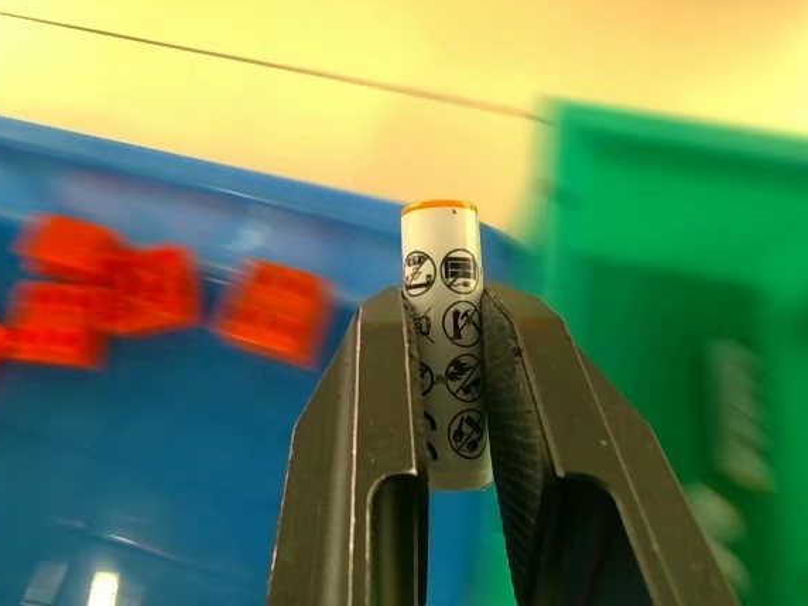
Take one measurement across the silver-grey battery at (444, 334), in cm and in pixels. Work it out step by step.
Actual size ≈ 4.7 cm
Endpoints: (439, 201), (451, 489)
Size in pixels = √((451 − 439)² + (489 − 201)²) = 288 px
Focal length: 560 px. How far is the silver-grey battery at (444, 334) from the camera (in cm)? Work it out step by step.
Distance from the camera = focal length × actual size ÷ size in pixels = 560 × 4.7 ÷ 288 = 9.1 cm
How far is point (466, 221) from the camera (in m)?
0.096
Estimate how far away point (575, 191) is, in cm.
16.9
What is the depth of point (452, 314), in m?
0.090
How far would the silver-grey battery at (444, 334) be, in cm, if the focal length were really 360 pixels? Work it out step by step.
Distance from the camera = focal length × actual size ÷ size in pixels = 360 × 4.7 ÷ 288 = 5.9 cm
